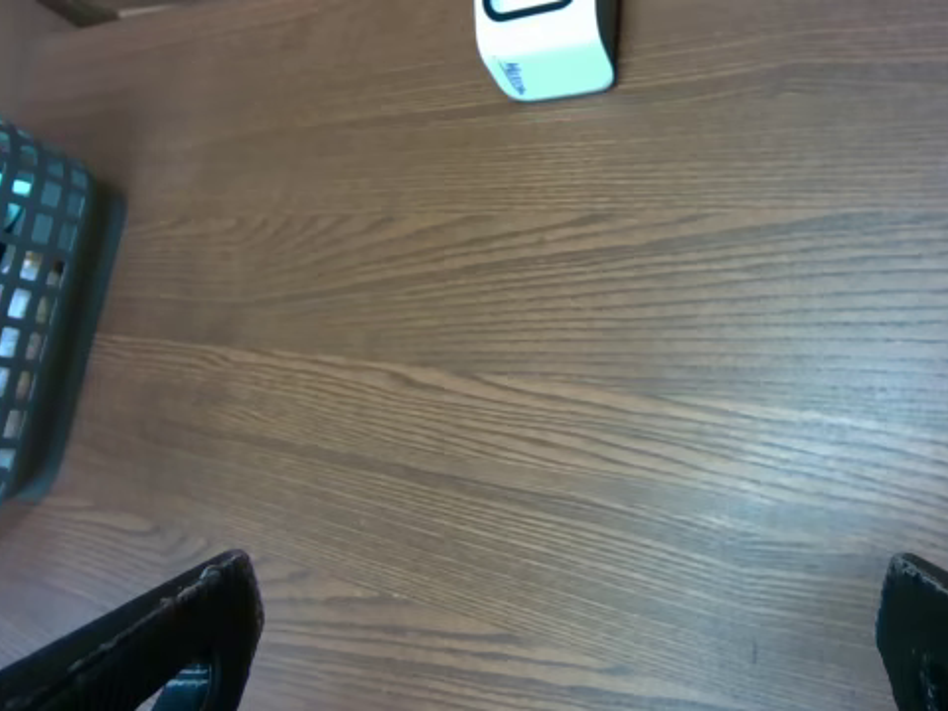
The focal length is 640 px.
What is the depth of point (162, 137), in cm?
67.4
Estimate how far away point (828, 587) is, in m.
0.34
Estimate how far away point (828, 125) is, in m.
0.39
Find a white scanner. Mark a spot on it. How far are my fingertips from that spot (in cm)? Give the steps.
Where the fingertips would meet: at (563, 588), depth: about 9.5 cm
White scanner: at (546, 40), depth: about 42.1 cm
Ahead = object depth - fingertip depth = 42.1 - 9.5 = 32.6 cm
Right of the fingertips: about -1.2 cm
Down from the fingertips: about -24.1 cm
Total distance = sqrt(ahead^2 + right^2 + down^2) = sqrt(32.6^2 + (-1.2)^2 + (-24.1)^2) = 40.6 cm
